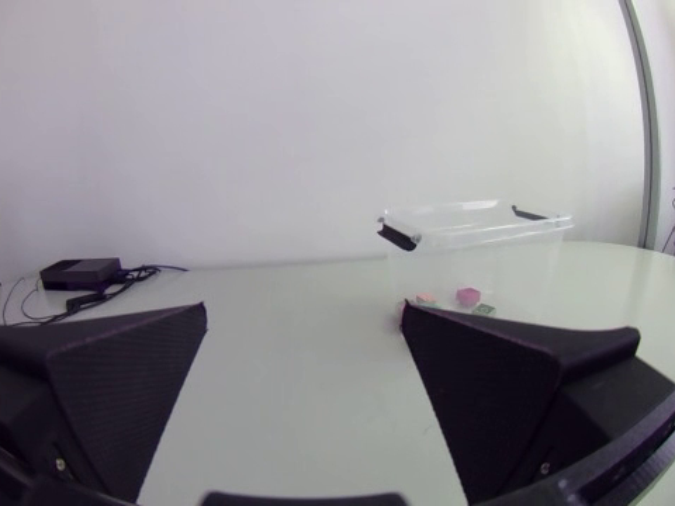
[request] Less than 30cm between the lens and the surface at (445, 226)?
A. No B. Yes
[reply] A
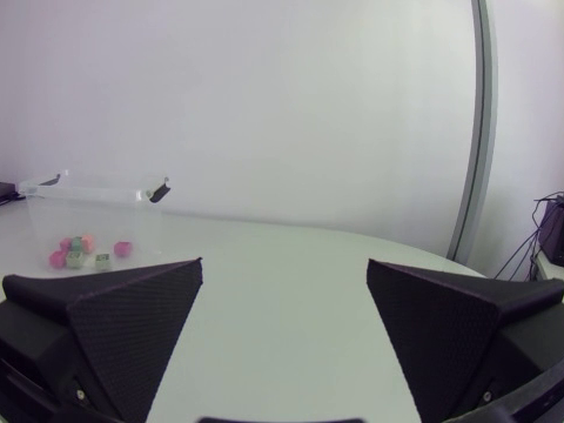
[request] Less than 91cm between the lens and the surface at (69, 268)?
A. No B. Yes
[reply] B
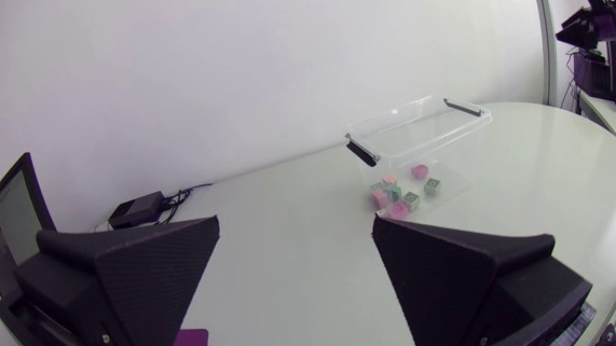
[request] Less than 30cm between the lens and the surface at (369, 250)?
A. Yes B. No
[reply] B
